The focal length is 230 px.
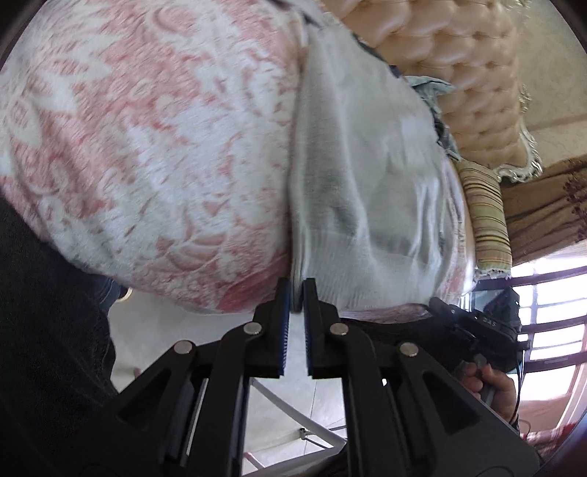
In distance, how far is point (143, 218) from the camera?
81mm

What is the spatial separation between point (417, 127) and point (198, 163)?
33.9 centimetres

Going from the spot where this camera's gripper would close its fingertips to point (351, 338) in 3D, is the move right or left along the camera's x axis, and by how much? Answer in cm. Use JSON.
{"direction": "right", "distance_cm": 2.0}

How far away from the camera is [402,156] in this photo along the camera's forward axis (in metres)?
0.24

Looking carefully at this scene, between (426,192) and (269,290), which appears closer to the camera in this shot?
(269,290)

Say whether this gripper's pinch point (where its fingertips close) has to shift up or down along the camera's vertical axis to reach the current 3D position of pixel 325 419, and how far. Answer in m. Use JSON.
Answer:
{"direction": "down", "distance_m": 0.866}

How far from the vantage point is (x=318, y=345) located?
7.5cm

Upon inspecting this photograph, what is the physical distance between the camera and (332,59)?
0.19 meters

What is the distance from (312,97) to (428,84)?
0.62 meters

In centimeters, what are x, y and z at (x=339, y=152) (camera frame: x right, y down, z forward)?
(2.8, -5.3, 13.9)

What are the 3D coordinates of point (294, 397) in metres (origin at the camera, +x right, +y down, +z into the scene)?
(-0.004, 0.656, 0.735)

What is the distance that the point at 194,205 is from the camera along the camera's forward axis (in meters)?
0.10

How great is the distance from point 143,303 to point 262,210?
539 mm

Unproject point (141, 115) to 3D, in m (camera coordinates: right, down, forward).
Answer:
(-0.067, -0.051, 0.072)

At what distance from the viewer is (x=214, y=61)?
9.4 cm

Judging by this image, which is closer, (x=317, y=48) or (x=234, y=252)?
(x=234, y=252)

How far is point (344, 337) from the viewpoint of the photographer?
0.244 feet

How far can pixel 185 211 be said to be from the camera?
0.305 feet

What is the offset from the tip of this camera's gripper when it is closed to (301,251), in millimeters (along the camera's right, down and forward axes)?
(4, -24, 2)

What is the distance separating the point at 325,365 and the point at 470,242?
0.85 m

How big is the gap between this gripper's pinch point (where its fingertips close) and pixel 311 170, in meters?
0.07

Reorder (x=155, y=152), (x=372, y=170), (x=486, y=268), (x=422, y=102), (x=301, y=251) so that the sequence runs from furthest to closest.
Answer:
(x=486, y=268)
(x=422, y=102)
(x=372, y=170)
(x=301, y=251)
(x=155, y=152)

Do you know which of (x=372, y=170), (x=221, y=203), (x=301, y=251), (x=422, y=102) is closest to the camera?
(x=221, y=203)

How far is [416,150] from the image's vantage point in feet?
0.87

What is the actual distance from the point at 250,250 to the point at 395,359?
0.284 feet

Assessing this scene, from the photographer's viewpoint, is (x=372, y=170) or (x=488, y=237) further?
(x=488, y=237)

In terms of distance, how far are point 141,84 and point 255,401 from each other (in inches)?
33.83
